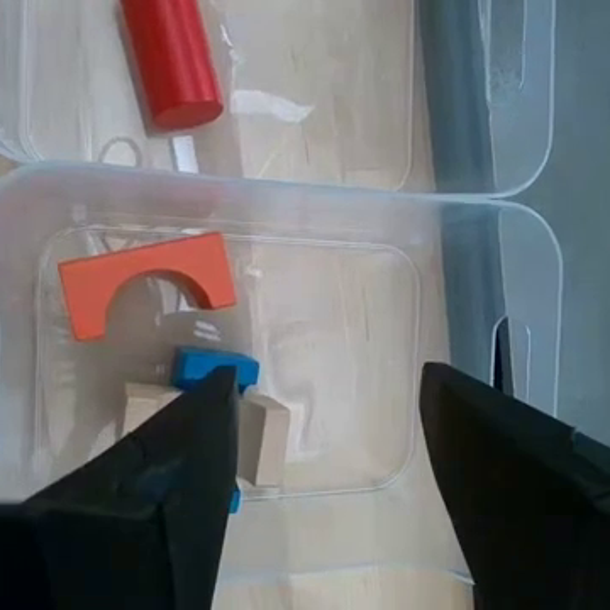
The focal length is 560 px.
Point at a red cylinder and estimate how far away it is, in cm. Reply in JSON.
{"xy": [182, 77], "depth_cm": 20.8}
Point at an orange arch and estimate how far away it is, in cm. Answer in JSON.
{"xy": [190, 260], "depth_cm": 20.9}
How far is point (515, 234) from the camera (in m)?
0.206
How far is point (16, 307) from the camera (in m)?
0.224
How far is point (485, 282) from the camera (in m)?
0.244
